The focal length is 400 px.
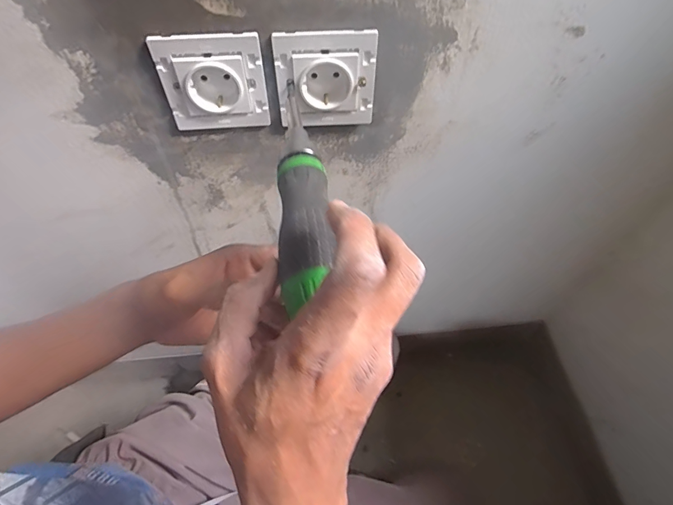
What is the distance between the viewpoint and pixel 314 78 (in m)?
0.352

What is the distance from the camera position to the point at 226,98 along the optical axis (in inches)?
14.13

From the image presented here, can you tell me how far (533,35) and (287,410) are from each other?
0.343 meters

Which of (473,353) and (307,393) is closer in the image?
(307,393)

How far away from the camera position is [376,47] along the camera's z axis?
32.1cm

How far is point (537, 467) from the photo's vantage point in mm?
713

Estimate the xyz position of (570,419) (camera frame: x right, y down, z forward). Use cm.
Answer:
(42.4, 30.2, 72.4)

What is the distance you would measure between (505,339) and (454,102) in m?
0.694

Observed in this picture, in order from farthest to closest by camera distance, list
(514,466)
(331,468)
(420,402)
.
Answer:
(420,402), (514,466), (331,468)

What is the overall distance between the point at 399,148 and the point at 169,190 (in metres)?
0.247

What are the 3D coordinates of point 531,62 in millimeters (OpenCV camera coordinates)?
(168, -164, 345)

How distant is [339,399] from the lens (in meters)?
0.176

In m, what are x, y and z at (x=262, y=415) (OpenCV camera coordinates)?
(-0.033, 0.071, 0.175)

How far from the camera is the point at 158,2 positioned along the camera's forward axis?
28.2 cm

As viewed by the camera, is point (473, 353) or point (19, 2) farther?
point (473, 353)

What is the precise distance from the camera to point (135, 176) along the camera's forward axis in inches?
16.09

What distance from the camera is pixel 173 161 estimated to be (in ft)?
1.305

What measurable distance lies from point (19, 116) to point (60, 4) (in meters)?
0.118

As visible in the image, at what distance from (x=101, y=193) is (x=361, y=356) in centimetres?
37.5

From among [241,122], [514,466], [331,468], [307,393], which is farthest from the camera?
[514,466]

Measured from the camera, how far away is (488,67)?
348 millimetres

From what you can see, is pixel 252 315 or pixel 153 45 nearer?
pixel 252 315

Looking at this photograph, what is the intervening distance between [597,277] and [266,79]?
0.593 m
